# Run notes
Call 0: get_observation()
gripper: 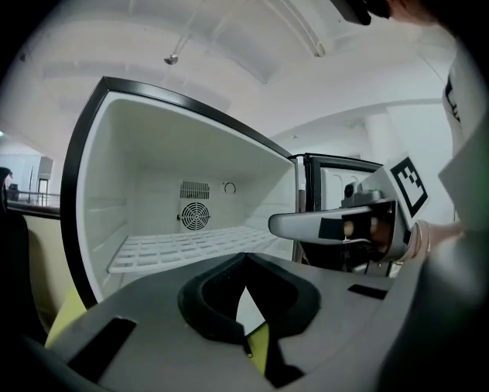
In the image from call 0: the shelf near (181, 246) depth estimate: 19.9 cm
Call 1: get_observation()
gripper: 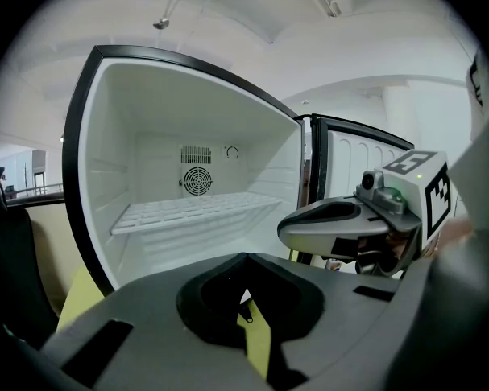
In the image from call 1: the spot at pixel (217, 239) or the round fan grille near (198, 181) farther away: the spot at pixel (217, 239)
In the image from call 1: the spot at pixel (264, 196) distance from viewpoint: 36.2 cm
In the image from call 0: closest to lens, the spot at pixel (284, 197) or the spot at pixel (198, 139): the spot at pixel (198, 139)
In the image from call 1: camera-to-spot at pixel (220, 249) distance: 41.6 cm
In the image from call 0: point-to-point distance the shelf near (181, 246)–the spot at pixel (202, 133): 20.4 cm
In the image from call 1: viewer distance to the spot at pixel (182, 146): 29.6 cm
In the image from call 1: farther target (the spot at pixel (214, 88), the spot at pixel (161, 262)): the spot at pixel (161, 262)
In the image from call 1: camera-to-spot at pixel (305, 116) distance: 24.4 cm
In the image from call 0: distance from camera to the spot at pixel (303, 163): 28.3 cm
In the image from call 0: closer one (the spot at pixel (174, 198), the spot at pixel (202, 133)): the spot at pixel (202, 133)
